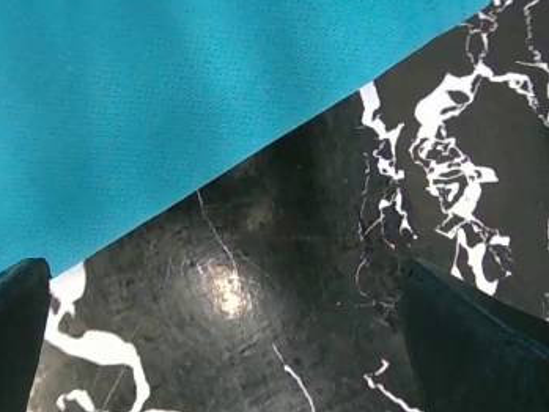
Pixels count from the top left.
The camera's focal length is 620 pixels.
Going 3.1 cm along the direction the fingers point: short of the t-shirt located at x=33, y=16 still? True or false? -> True
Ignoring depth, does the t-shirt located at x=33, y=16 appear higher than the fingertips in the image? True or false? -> True
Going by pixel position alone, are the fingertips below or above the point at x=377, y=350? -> Above
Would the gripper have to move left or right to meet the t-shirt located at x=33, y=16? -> Left
